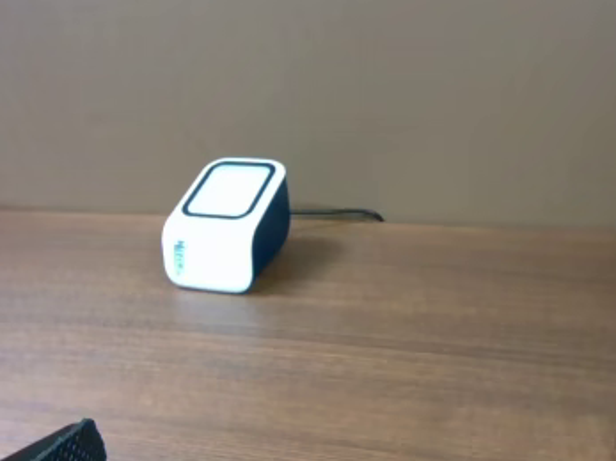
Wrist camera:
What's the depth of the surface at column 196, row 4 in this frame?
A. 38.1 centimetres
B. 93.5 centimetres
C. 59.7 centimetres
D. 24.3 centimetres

C. 59.7 centimetres

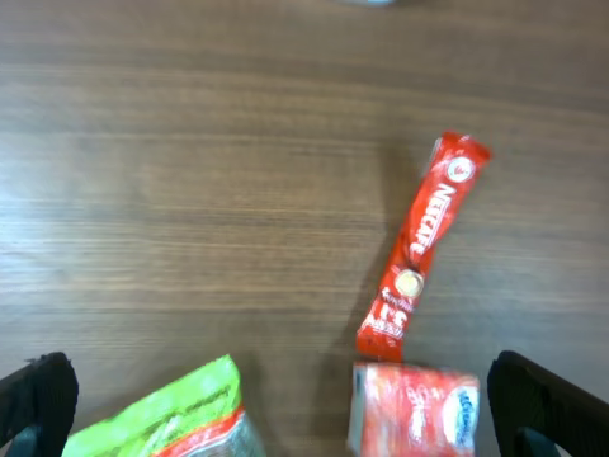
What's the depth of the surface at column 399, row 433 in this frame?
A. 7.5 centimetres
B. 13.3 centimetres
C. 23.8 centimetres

C. 23.8 centimetres

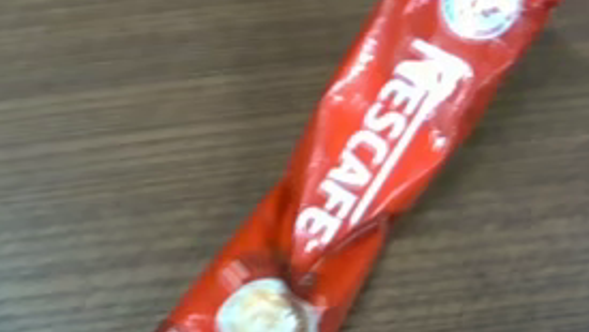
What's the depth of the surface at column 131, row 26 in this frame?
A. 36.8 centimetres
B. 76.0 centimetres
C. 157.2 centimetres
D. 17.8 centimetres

D. 17.8 centimetres

